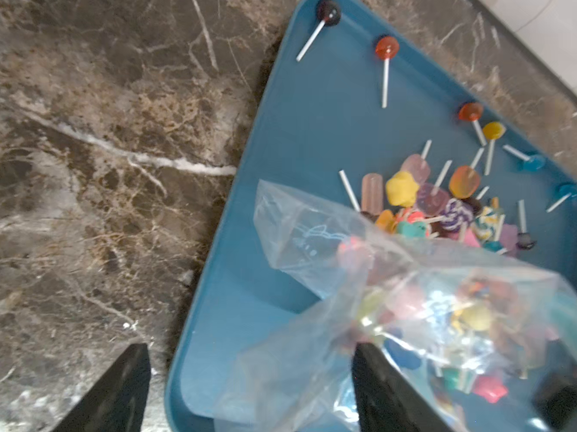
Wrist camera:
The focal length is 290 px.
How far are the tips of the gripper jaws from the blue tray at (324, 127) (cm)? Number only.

14.1

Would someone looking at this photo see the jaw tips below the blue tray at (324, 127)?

yes

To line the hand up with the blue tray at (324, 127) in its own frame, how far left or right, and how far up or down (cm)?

right: 4.9 / up: 3.9

